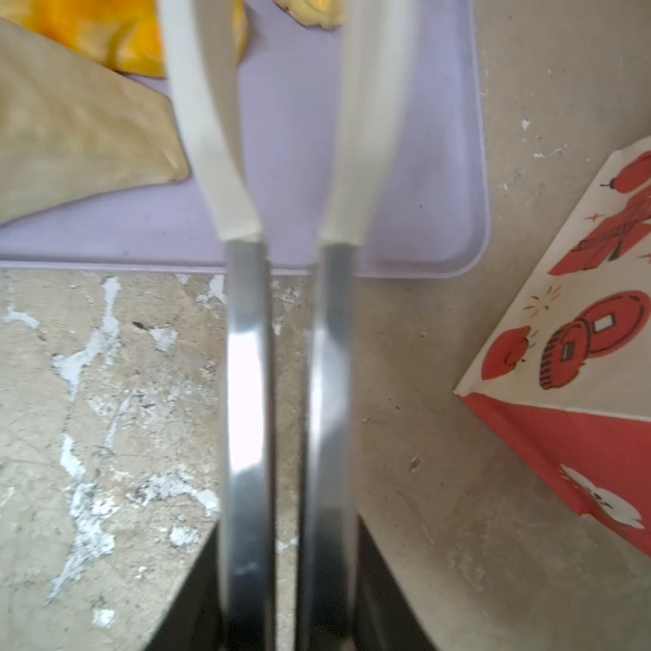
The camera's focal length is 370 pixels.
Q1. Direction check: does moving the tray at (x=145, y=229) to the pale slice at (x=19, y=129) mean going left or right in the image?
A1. Left.

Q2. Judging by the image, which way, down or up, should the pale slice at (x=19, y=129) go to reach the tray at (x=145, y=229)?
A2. Down.

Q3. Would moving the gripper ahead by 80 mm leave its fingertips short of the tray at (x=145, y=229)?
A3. Yes.

